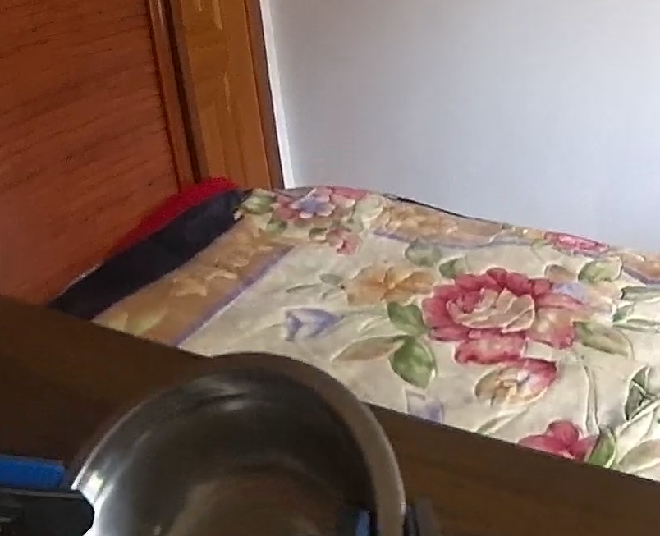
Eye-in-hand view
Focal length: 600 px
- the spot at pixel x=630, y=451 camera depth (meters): 0.7
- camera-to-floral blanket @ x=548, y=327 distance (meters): 0.9
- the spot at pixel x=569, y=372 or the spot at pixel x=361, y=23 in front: spot at pixel x=569, y=372
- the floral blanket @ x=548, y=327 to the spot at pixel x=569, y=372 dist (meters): 0.1
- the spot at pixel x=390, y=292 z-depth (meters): 1.0
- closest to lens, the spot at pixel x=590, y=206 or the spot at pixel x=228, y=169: spot at pixel x=590, y=206
